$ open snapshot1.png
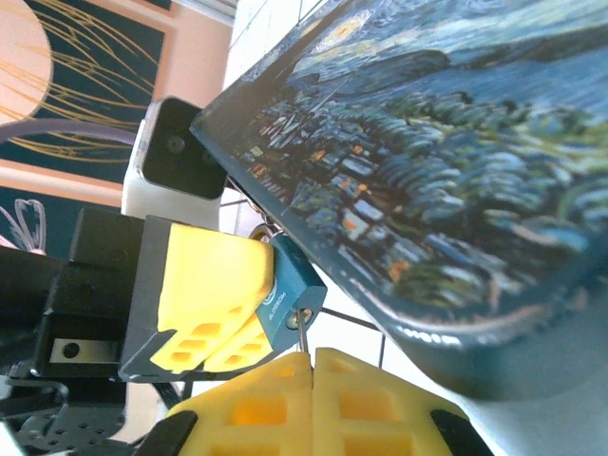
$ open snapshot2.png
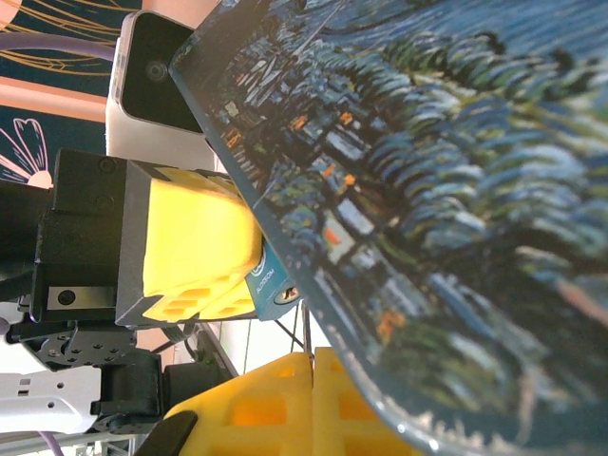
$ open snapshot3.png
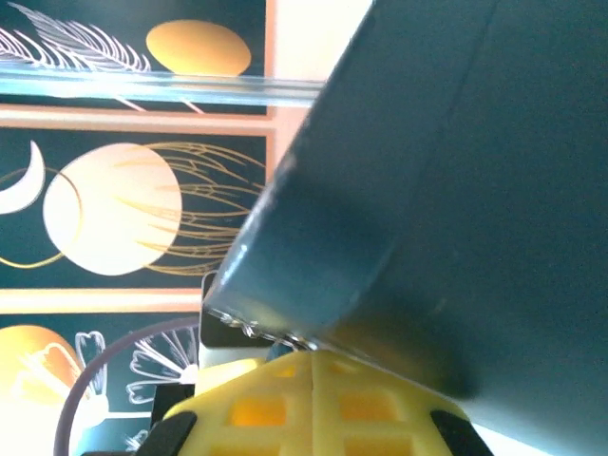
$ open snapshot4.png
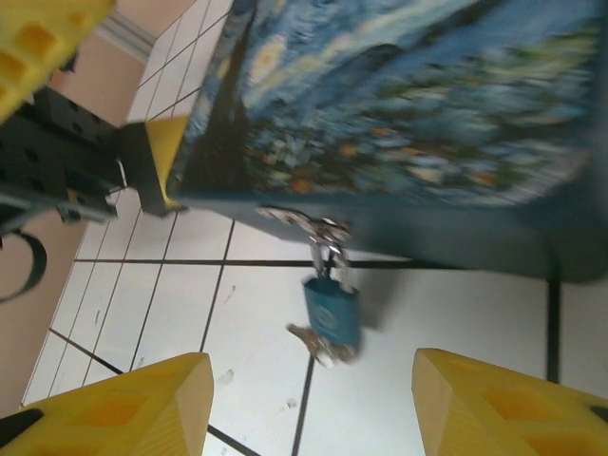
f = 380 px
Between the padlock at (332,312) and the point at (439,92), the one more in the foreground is the point at (439,92).
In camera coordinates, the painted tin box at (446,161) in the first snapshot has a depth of 6.1 cm.
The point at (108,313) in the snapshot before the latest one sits 67.6 cm from the camera.
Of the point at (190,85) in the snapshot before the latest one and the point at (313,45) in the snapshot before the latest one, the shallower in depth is the point at (313,45) in the snapshot before the latest one.
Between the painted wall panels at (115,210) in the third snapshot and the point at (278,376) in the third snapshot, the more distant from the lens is the painted wall panels at (115,210) in the third snapshot.
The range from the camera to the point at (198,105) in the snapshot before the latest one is 75.6 cm.
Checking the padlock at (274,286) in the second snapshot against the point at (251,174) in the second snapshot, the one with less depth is the point at (251,174) in the second snapshot.
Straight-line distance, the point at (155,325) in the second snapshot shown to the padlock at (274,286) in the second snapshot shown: 6.6 cm.
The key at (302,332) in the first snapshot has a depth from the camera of 11.1 cm.
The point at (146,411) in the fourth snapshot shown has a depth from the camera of 6.4 cm.
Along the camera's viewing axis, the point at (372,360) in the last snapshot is 15.8 cm out.
